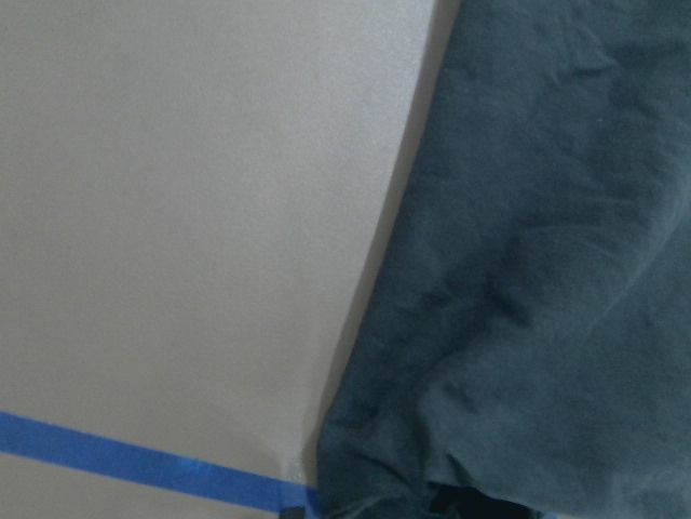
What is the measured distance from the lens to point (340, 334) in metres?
0.17

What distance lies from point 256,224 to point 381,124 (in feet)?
0.19

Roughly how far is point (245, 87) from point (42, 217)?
7.2 cm

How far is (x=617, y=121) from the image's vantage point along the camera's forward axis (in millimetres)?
216

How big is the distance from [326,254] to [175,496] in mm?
90

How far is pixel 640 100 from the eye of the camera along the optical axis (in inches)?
8.59

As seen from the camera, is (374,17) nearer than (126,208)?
No

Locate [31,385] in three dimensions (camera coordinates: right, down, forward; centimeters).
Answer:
(-8.9, 3.5, 14.2)

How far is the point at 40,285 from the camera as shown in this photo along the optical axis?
0.14 m

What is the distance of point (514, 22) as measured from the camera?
0.20m

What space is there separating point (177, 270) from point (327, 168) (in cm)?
6.0

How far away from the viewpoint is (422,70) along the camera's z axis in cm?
18.5

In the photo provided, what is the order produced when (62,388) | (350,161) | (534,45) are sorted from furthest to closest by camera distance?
(534,45), (350,161), (62,388)

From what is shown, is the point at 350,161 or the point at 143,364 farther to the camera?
the point at 350,161

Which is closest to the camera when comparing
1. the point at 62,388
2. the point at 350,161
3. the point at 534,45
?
the point at 62,388

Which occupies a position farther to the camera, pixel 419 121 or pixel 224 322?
pixel 419 121

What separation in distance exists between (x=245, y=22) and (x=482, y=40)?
0.09 meters

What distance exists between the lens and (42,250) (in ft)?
0.47

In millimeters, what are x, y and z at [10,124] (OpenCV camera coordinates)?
(-94, -39, 140)

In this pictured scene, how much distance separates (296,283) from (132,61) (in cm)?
8.4

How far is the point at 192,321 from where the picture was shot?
155mm

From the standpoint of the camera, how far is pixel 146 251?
0.497 feet

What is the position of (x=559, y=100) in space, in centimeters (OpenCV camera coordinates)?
(9.0, -6.9, 21.2)
